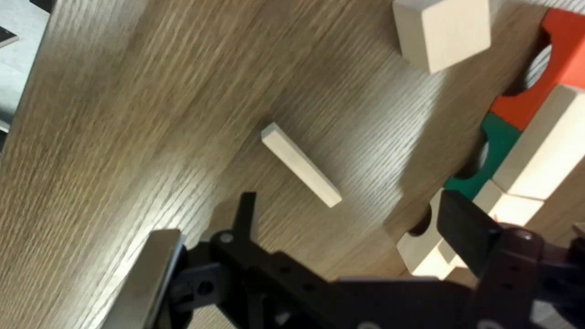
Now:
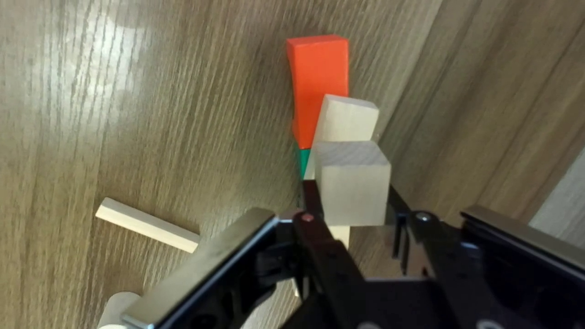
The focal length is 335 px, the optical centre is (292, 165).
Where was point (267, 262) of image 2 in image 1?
on the gripper
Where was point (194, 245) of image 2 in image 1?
[338, 199]
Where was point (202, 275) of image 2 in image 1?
on the gripper
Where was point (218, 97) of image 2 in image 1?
hidden
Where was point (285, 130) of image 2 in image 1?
[481, 107]
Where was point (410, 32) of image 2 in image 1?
out of view
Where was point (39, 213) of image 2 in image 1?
[190, 121]
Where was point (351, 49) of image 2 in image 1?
out of view
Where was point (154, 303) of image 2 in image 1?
on the gripper
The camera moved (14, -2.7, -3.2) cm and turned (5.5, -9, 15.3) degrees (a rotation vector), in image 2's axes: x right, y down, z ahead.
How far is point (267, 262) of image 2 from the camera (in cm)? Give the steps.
Match in image 1: it moves with the camera, so can't triangulate
Depth by eye: about 11.7 cm
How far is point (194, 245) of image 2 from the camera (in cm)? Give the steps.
Match in image 1: (338, 199)
Lens distortion: small
Without the rotation = (338, 199) rotated by (-5.5, 9, -15.3) degrees = (406, 212)
Parallax in x = 406 - 194 = 212 px
Pixels from centre = 406 - 292 = 114 px
Depth = (focal length * move right - pixels from centre * move ahead) / parallax = (335 * 14 - 114 * (-3.2)) / 212 = (4690 - (-364.8)) / 212 = 5054.8 / 212 = 23.8 cm
